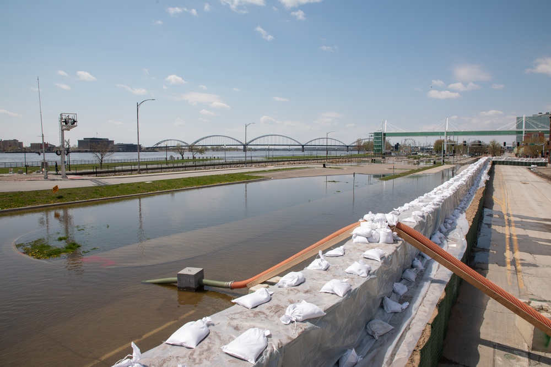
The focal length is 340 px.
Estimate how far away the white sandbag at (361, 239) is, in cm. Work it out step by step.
Opposite edges: (352, 239), (367, 239)
Physical size ≈ 33.1 cm
Apparent size = 367 - 352 = 15 px
Depth = focal length · physical size / apparent size = 340 · 33.1 / 15 = 750.3 cm
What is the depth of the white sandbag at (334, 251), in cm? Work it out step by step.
Opposite edges: (324, 255), (344, 248)
Physical size ≈ 42.0 cm
Apparent size = √((344 - 324)² + (255 - 248)²) = 21 px
Depth = focal length · physical size / apparent size = 340 · 42.0 / 21 = 680.0 cm
